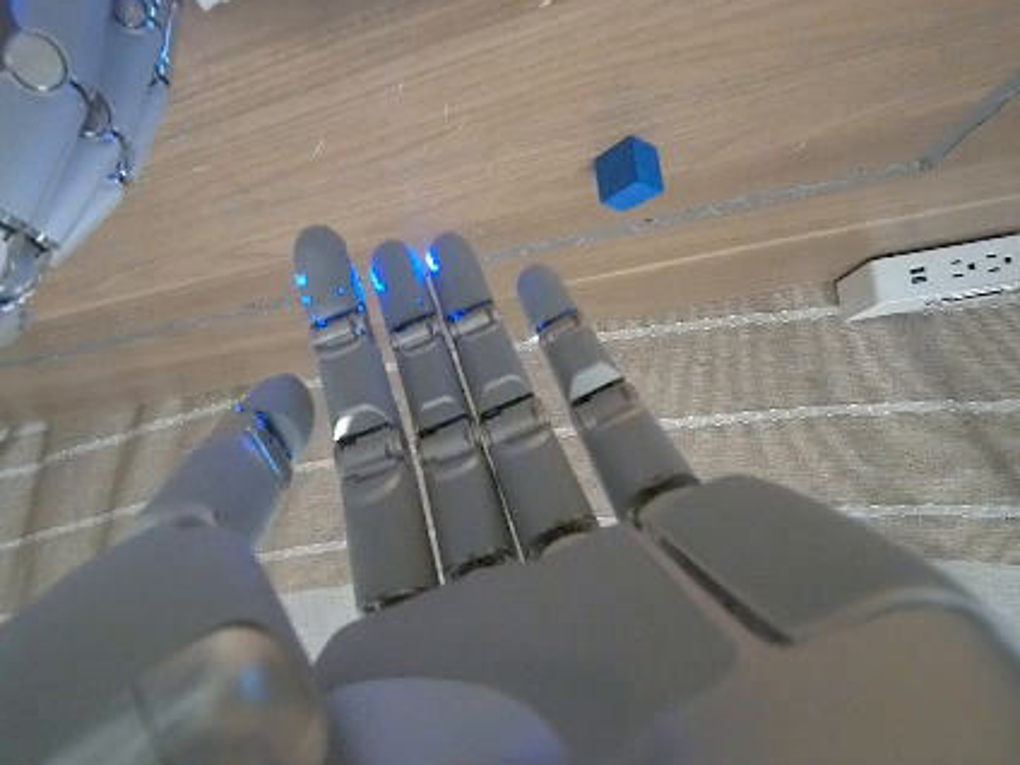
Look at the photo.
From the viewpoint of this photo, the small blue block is 29.3 centimetres away.
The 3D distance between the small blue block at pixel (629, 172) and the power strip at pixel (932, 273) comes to 42.8 centimetres.
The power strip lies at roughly 51.7 centimetres from the camera.
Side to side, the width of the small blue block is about 3.4 centimetres.
